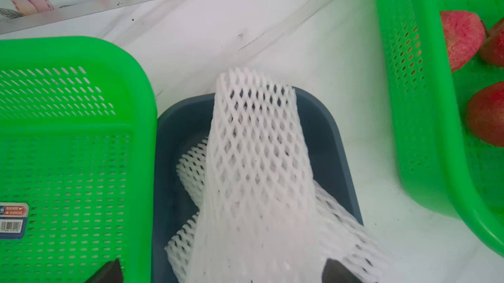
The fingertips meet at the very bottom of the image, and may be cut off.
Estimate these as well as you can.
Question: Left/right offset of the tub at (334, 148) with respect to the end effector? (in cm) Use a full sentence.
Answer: Relative to the jaws, the side-to-side position of the tub at (334, 148) is 9.0 cm to the right.

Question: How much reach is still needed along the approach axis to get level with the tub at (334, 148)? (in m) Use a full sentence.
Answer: For the fingertips to be even with the tub at (334, 148), the arm must advance 0.097 m.

